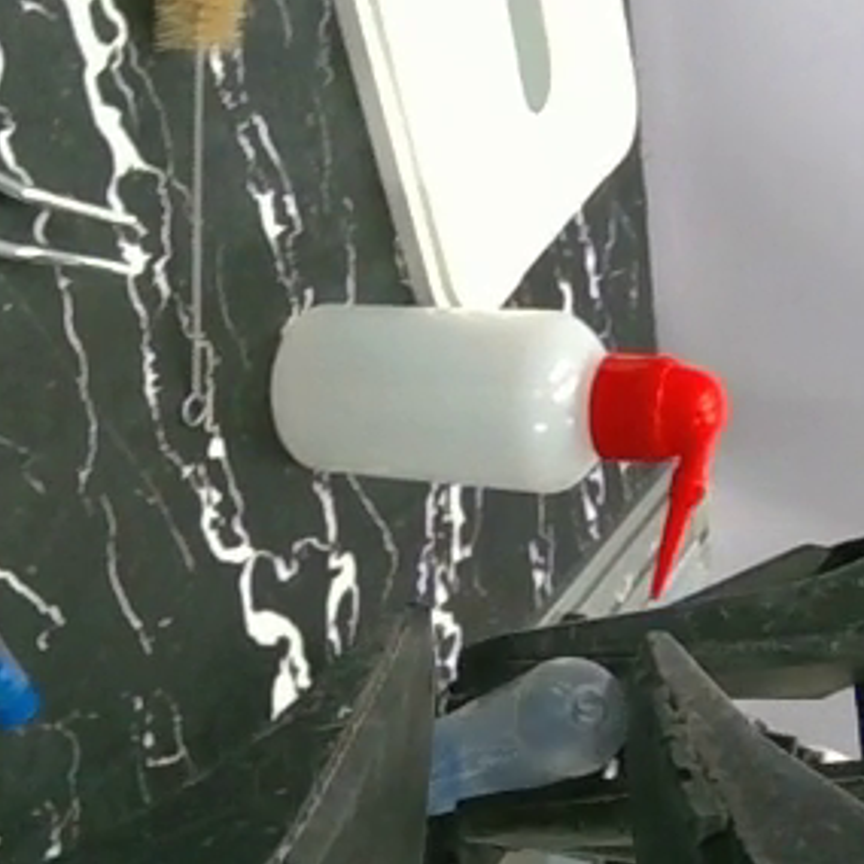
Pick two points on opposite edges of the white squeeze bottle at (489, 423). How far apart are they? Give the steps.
Physical size ≈ 6.1 cm
Edges: (467, 485), (532, 311)
Apparent size = sqrt((532 - 467)^2 + (485 - 311)^2) = 186 px
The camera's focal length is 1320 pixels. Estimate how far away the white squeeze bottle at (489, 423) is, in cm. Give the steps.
Distance = focal length * physical size / apparent size = 1320 * 6.1 / 186 = 43.3 cm
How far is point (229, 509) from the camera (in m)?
0.431
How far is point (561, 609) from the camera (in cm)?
68.6
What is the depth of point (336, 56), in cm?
46.4
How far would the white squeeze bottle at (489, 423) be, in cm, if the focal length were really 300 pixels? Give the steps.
Distance = focal length * physical size / apparent size = 300 * 6.1 / 186 = 9.8 cm
